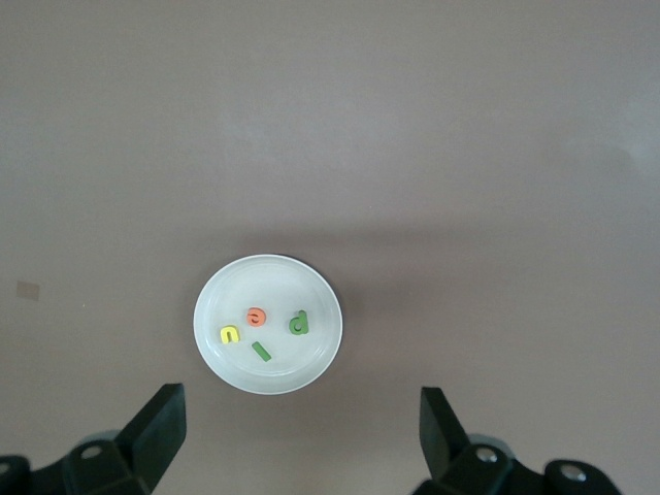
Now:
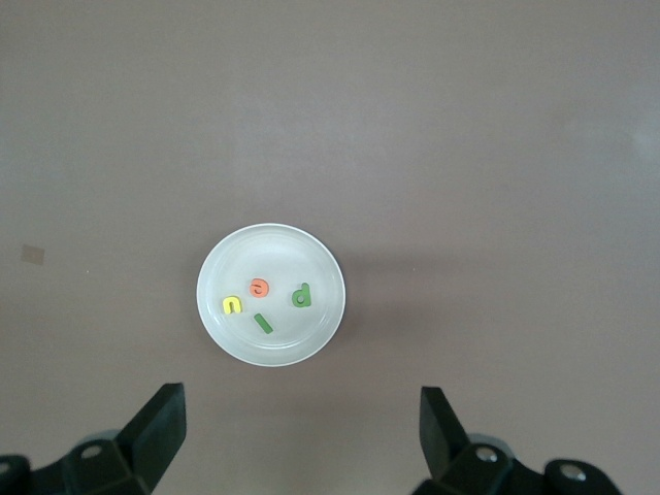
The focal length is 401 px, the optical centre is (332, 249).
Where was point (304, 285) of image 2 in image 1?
[301, 312]
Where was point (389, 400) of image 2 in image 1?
[389, 422]
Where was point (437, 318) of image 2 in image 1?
[436, 340]
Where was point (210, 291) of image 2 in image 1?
[207, 322]
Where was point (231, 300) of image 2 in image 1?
[228, 330]
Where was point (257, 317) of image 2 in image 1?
[255, 345]
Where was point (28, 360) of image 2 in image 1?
[28, 394]
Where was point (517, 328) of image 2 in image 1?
[516, 348]
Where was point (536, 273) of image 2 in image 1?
[534, 293]
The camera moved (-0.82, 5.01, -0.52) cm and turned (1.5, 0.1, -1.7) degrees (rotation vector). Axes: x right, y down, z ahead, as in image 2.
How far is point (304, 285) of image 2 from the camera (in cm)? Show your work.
Match in image 1: (301, 312)
Lens distortion: small
With the camera's turn undone = (301, 312) rotated by (-1.5, -0.1, 1.7) degrees = (298, 322)
Shift in y = 322 - 285 = 37 px
Pixels from centre = 322 - 249 = 73 px
Depth = (focal length * move down - pixels from centre * move ahead) / shift = (401 * 5.01 - 73 * (-0.52)) / 37 = (2009.01 - (-37.96)) / 37 = 2046.97 / 37 = 55.3 cm
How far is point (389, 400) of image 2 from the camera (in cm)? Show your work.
Match in image 1: (389, 422)
Lens distortion: small
With the camera's turn undone = (389, 422) rotated by (-1.5, -0.1, 1.7) degrees = (384, 436)
Shift in y = 436 - 400 = 36 px
Pixels from centre = 436 - 249 = 187 px
Depth = (focal length * move down - pixels from centre * move ahead) / shift = (401 * 5.01 - 187 * (-0.52)) / 36 = (2009.01 - (-97.24)) / 36 = 2106.25 / 36 = 58.5 cm
